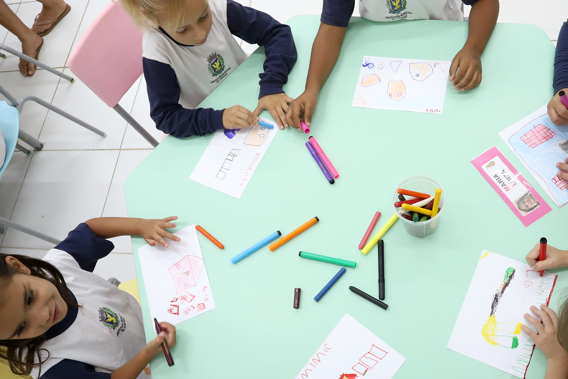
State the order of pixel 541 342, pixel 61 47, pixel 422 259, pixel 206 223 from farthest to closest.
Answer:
1. pixel 61 47
2. pixel 206 223
3. pixel 422 259
4. pixel 541 342

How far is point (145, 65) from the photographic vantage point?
5.29 ft

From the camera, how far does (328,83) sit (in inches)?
56.5

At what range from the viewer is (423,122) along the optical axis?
1.27 metres

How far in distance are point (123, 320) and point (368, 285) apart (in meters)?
0.75

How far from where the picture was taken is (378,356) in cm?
101

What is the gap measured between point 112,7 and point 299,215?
38.4 inches

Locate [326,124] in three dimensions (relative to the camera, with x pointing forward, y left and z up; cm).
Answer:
(136, -12, 17)

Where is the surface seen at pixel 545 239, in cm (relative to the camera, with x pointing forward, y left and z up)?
(100, -55, -10)

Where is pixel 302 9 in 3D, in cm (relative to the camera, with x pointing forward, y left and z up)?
(269, -11, 91)

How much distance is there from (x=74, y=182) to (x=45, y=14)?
118cm

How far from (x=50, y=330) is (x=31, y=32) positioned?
233cm

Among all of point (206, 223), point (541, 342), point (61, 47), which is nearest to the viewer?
point (541, 342)

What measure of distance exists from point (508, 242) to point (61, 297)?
3.54 feet

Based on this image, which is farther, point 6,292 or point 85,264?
point 85,264

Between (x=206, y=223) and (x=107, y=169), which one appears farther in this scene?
(x=107, y=169)

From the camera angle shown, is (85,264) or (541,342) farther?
(85,264)

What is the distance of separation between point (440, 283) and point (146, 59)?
1.10 metres

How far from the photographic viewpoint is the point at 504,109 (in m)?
1.22

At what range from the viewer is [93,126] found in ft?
8.72

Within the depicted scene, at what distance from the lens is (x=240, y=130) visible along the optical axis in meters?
1.44

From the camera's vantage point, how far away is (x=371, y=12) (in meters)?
1.63

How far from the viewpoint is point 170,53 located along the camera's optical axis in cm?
163
